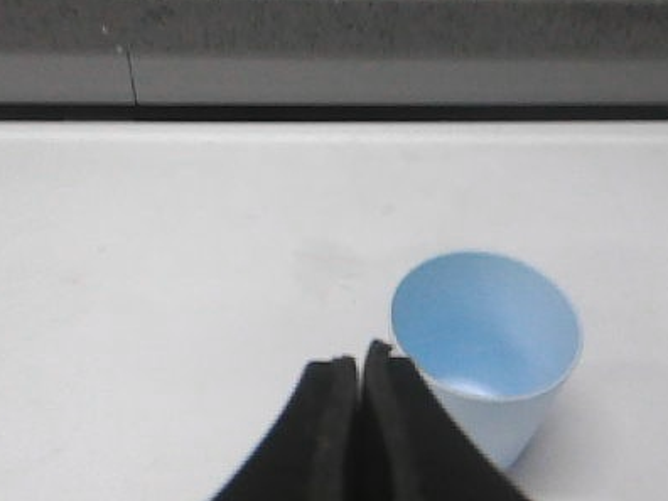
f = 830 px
What depth would a depth sensor at the camera report for the spot at pixel (356, 267), in centimetres? Leave out the unit. -> 45.0
What depth would a depth sensor at the camera report for the spot at pixel (611, 161), in centimetres? Leave out the unit. -> 51.8
What depth would a depth sensor at the camera report for the spot at pixel (410, 328), in centimetres? Leave out the unit. -> 36.2
What depth would a depth sensor at the camera report for the spot at pixel (662, 139), in centimetres? Leave out the unit. -> 53.6
What depth would a depth sensor at the camera report for the spot at pixel (81, 171), in centimetres? Leave out the unit. -> 50.0
What depth would a depth sensor at the camera report for the spot at pixel (348, 437), in centimetres? Leave out the unit. -> 10.1
Estimate depth: the spot at pixel (378, 186). [centimetres] Leave out the unit. -> 49.7
